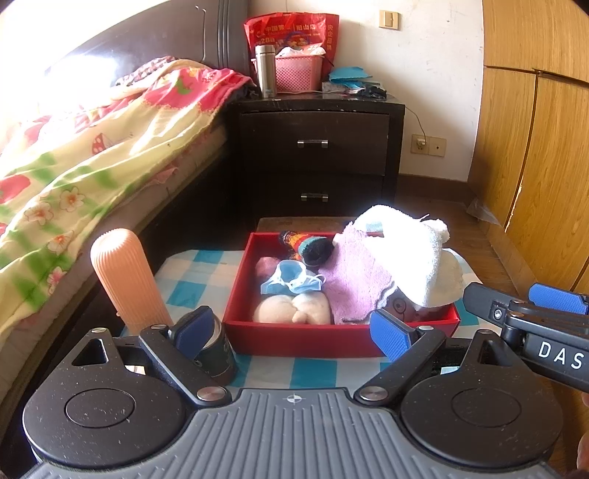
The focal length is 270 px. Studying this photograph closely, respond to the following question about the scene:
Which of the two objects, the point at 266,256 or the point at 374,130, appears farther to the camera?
the point at 374,130

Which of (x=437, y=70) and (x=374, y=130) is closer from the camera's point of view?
(x=374, y=130)

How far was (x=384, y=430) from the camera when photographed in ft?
0.147

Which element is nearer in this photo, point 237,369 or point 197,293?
point 237,369

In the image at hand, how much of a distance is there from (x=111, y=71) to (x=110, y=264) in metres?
1.340

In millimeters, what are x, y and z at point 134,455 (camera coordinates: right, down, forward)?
(-30, 39, 34)

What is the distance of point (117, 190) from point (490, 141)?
1220 millimetres

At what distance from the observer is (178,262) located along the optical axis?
48.9 cm

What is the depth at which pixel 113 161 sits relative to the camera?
44.6 centimetres

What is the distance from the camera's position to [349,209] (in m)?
0.888

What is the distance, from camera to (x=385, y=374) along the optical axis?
66 mm

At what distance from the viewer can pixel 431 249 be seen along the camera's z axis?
24.0 centimetres

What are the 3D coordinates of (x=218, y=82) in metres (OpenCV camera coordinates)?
(-0.230, -0.513, 0.714)

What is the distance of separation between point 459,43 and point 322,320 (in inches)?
48.00

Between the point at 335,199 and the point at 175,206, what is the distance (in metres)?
0.505

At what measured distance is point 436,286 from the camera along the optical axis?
248 millimetres

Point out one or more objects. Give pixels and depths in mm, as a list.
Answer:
- blue-and-white checked cloth (191, 284): 439 mm

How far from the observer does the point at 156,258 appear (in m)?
0.497
